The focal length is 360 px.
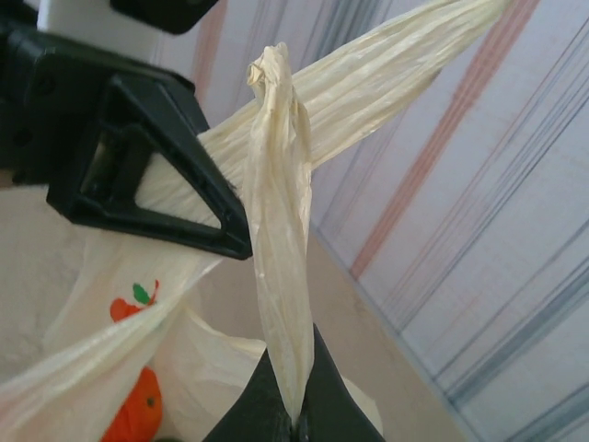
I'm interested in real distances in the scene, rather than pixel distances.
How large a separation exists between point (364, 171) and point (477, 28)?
1.912 ft

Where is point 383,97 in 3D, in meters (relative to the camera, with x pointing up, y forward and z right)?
(0.040, 0.118, 0.030)

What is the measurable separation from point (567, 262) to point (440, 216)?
175 mm

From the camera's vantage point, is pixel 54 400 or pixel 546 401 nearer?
pixel 54 400

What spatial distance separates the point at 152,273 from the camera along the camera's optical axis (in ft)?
0.527

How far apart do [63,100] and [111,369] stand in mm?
100

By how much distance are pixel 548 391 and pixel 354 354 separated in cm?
23.8

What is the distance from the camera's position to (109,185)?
0.488 feet

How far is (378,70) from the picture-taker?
0.381 feet

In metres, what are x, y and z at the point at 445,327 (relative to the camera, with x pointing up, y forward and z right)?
(-0.166, 0.550, 0.234)

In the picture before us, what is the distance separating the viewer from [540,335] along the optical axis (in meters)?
0.447

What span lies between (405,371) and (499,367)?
0.410 feet

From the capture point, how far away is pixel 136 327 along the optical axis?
0.141m

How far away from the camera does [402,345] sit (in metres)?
0.595

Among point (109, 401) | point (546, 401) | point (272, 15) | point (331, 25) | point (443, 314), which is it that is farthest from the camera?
point (331, 25)

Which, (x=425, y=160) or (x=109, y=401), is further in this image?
(x=425, y=160)

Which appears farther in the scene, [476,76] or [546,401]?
[476,76]

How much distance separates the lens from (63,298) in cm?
43.2

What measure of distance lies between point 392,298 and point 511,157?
0.295m

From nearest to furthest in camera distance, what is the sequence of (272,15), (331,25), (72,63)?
1. (72,63)
2. (272,15)
3. (331,25)

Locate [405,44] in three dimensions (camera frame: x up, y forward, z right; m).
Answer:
(0.056, 0.116, 0.036)

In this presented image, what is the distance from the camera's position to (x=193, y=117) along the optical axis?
0.149 m

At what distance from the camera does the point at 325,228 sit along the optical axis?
2.571 ft
